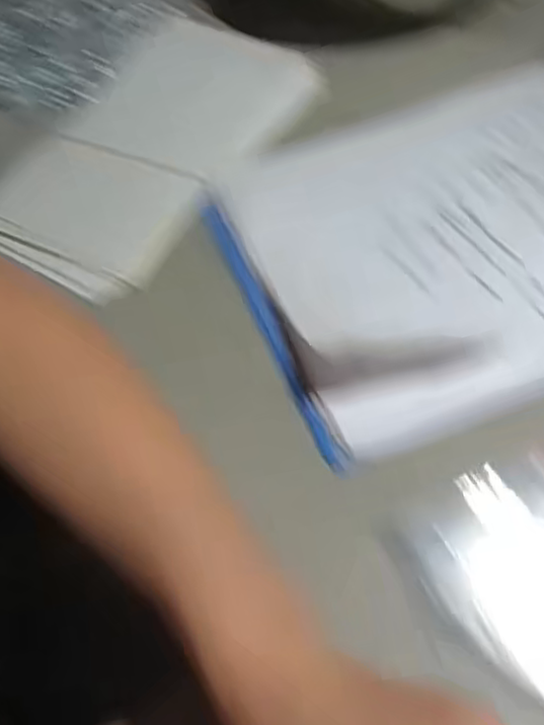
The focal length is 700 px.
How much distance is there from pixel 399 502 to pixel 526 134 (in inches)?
10.08

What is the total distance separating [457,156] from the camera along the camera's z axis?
44.0 cm

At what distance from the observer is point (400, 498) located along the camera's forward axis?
0.327m

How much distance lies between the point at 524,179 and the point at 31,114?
36.1cm

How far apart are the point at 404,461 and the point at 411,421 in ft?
0.072

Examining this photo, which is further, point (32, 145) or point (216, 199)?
point (32, 145)

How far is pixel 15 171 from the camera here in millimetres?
487

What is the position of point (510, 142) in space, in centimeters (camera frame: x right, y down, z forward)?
(14.8, -13.7, 44.0)

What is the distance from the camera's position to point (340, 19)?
1.805 feet

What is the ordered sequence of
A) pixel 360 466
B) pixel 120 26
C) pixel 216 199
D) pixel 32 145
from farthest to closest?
pixel 120 26 → pixel 32 145 → pixel 216 199 → pixel 360 466

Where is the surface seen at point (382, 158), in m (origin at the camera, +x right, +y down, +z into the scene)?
(0.071, -0.131, 0.452)

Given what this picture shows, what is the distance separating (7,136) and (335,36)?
10.41 inches

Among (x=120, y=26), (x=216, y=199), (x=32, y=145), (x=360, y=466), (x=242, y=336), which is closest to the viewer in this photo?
(x=360, y=466)

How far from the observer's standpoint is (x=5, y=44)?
22.29 inches

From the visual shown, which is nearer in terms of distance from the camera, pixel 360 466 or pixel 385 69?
pixel 360 466

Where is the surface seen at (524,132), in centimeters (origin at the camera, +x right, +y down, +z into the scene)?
(15.7, -14.4, 44.1)

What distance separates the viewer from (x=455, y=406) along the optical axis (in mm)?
350

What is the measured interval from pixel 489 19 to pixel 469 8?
18 mm

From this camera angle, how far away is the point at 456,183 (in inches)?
17.02

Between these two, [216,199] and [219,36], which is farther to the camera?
[219,36]

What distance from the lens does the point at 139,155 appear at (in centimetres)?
48.2

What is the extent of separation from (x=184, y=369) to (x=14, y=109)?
0.283 m

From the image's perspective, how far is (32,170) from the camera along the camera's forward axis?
48.5cm
